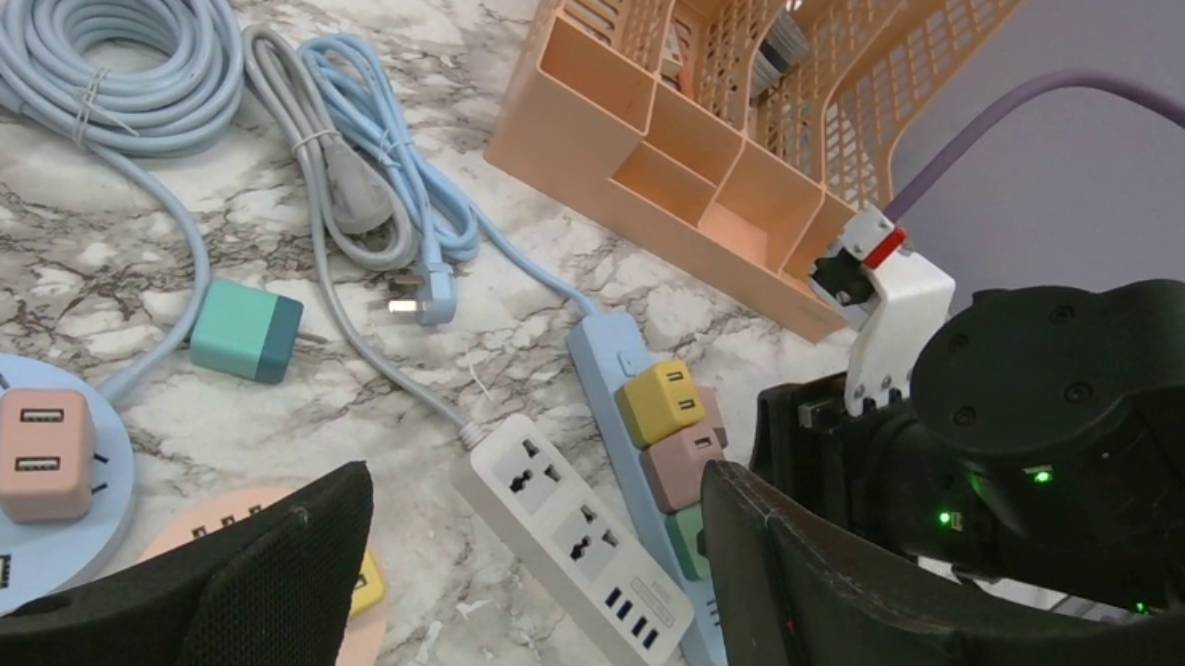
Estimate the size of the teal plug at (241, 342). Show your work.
True size ≈ 4.5 cm
Endpoints: (233, 375), (256, 289)
Size in pixels = √((256 - 233)² + (375 - 289)²) = 89 px
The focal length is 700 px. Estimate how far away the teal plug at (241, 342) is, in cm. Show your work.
Distance = focal length × true size / size in pixels = 700 × 4.5 / 89 = 35.4 cm
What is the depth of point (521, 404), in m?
0.435
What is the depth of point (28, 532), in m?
0.266
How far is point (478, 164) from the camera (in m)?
0.494
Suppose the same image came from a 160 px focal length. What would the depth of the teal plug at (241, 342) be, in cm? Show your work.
Distance = focal length × true size / size in pixels = 160 × 4.5 / 89 = 8.1 cm
